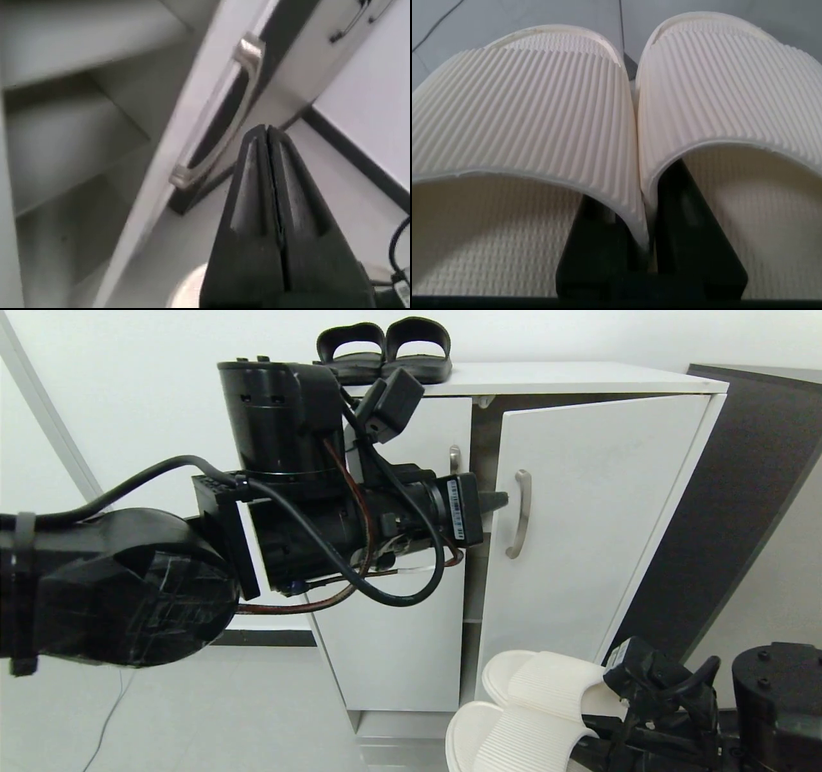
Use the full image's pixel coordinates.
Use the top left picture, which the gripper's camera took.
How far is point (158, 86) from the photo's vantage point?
1.560 ft

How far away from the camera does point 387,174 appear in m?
1.049

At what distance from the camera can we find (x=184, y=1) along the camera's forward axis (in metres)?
0.377

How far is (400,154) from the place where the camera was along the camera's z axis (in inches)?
39.98

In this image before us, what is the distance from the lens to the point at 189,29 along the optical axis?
1.280 feet

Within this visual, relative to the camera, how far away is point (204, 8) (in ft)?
1.197

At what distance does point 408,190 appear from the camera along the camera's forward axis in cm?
101.7

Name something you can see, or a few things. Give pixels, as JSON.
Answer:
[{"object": "shelves", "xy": [70, 35]}]
